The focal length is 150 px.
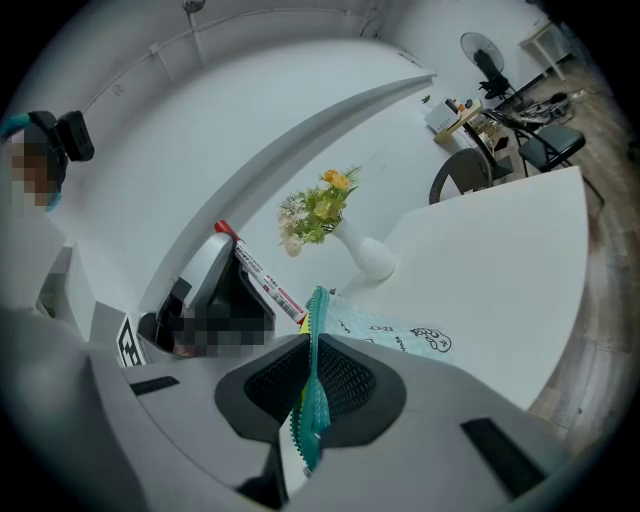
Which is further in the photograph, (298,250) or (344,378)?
(298,250)

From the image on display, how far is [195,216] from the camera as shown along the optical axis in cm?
54.6

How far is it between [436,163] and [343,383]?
67.79 inches

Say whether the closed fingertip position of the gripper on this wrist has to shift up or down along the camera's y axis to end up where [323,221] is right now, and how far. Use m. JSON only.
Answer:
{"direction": "up", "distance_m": 0.147}

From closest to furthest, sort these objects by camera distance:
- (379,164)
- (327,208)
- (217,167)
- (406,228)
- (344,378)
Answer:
(344,378) < (327,208) < (406,228) < (217,167) < (379,164)

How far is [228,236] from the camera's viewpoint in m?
0.129

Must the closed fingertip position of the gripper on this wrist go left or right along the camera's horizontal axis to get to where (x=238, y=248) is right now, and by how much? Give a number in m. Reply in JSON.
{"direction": "left", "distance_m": 0.068}

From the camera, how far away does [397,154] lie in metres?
0.933

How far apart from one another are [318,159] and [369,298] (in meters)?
0.837

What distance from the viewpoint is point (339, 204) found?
0.366 m

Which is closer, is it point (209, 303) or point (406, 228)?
point (209, 303)

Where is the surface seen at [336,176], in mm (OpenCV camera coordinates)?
(44, -186, 311)

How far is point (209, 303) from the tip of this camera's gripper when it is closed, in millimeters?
93

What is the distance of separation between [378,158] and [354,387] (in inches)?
47.43

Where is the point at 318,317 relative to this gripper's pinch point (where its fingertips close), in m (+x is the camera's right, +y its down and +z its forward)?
(0.008, -0.004, 0.015)

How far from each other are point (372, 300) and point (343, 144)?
0.997 meters

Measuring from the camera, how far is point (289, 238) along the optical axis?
33.0 centimetres

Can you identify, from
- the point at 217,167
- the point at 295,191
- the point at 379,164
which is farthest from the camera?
the point at 379,164

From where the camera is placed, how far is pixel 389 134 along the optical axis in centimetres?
94.4

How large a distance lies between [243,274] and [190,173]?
0.790 m

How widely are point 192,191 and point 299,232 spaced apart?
62.2 centimetres

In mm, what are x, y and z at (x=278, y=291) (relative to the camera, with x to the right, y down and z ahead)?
(-33, 27, 125)

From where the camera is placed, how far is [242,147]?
59.9cm

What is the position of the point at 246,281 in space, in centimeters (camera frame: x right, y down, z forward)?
(-7.5, 2.4, 15.1)

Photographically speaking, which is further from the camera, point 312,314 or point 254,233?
point 254,233

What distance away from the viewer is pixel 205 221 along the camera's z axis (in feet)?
2.067

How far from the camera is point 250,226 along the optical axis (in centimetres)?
72.4
